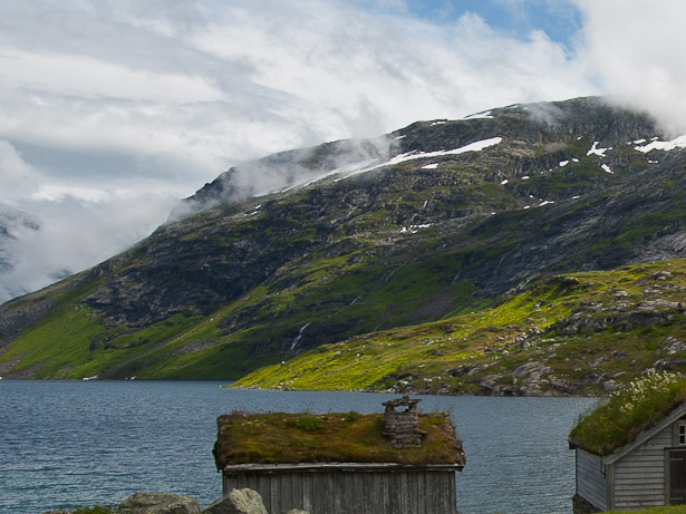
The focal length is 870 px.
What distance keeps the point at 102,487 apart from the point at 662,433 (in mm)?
51960

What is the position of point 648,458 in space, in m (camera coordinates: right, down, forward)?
(15.71, 10.42, 43.19)

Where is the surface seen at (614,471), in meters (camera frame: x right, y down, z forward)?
(13.92, 11.04, 43.31)

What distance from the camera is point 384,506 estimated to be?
4351 cm

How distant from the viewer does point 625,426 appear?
4341 centimetres

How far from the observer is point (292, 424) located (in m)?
46.6

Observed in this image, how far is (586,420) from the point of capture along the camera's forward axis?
161 feet

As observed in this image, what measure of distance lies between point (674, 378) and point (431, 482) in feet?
45.5

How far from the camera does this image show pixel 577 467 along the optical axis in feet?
168

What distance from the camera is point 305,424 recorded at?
46512 millimetres

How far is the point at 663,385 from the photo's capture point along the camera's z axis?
4389cm

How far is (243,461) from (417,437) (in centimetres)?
900

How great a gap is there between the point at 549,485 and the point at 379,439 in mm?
29971

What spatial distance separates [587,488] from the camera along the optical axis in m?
48.1

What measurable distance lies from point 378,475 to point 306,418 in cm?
542

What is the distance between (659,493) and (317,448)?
17.6 meters

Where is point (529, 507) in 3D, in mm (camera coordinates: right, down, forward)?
(13141, 17743, 59937)

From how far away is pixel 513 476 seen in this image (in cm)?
7530
